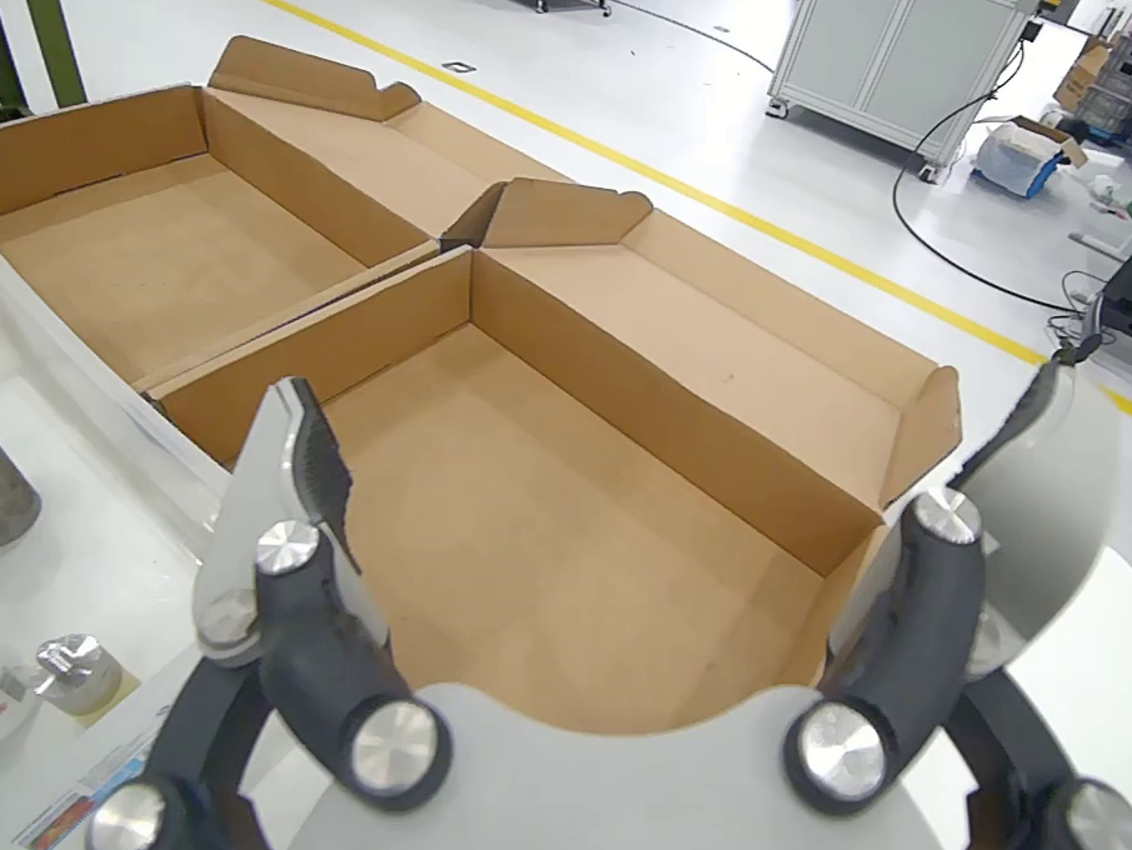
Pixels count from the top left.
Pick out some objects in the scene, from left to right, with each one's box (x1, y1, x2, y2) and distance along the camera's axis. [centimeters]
- small metal part: [34, 634, 124, 716], 22.0 cm
- open cardboard box: [152, 180, 960, 732], 39.8 cm
- small metal part: [197, 588, 257, 649], 8.1 cm
- small metal part: [350, 700, 440, 798], 5.6 cm
- small metal part: [797, 701, 887, 804], 5.6 cm

